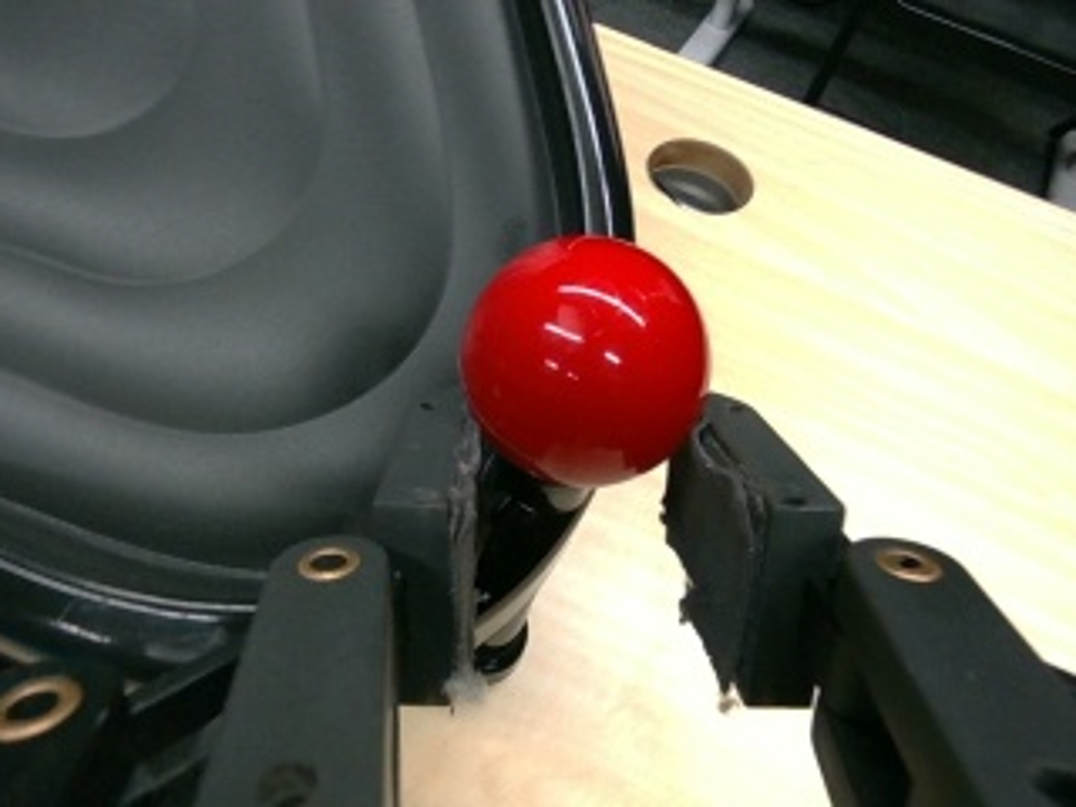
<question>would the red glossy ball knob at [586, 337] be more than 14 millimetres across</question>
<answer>yes</answer>
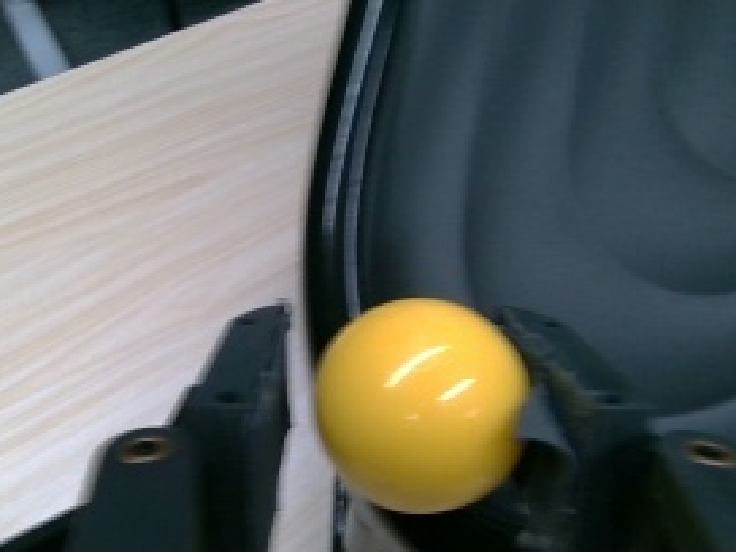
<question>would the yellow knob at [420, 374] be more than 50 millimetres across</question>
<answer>no</answer>
